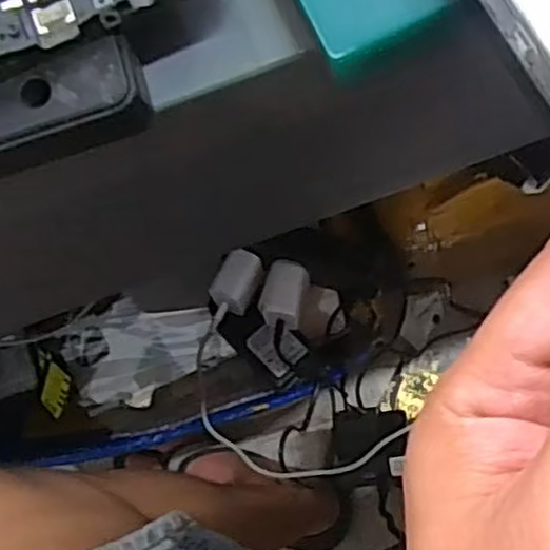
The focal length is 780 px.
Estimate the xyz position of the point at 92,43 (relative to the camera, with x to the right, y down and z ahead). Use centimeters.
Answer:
(-3.6, -4.6, 16.4)

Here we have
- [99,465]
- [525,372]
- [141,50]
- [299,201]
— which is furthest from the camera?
[99,465]

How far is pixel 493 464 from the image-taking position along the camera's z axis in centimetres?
14.0

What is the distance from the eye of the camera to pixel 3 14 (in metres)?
0.165

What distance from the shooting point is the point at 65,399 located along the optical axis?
0.682m

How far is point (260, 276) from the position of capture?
2.085ft

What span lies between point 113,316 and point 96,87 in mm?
550

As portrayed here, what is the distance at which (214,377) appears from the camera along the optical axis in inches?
27.34

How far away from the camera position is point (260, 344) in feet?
2.114

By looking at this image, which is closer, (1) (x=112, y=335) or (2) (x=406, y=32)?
(2) (x=406, y=32)

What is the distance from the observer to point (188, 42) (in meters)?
0.179

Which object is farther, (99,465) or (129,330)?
(99,465)

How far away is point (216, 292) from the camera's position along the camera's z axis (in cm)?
63.2

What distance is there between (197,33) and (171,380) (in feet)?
1.790

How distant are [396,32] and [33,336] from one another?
63.6 centimetres

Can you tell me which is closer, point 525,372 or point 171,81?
point 525,372

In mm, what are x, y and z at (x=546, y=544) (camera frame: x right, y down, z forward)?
(41, 41, 114)

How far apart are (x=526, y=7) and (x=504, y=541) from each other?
0.095 m

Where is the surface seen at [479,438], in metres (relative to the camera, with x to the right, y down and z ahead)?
(0.039, 0.031, 0.144)

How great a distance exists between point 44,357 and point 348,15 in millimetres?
617

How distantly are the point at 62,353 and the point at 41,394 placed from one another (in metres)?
0.041

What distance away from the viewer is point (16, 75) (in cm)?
16.5

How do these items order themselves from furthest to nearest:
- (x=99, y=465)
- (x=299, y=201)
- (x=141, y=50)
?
(x=99, y=465) → (x=299, y=201) → (x=141, y=50)
